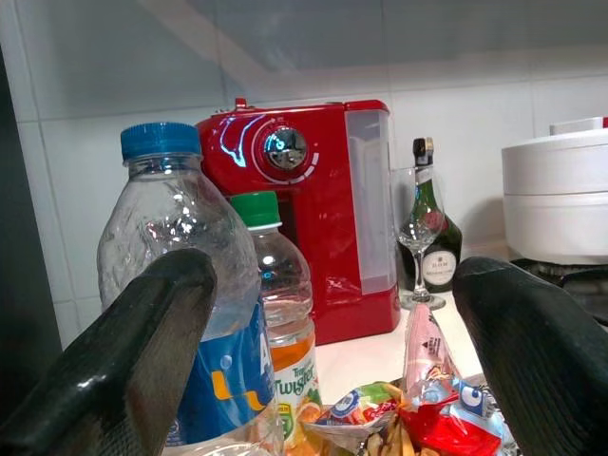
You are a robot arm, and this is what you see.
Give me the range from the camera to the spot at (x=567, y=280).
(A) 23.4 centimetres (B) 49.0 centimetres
B
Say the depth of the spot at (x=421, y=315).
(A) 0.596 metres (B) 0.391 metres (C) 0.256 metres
C
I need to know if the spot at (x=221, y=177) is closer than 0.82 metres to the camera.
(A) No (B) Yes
B
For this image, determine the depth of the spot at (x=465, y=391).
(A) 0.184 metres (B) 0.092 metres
A
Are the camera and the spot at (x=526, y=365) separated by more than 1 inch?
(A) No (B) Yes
B
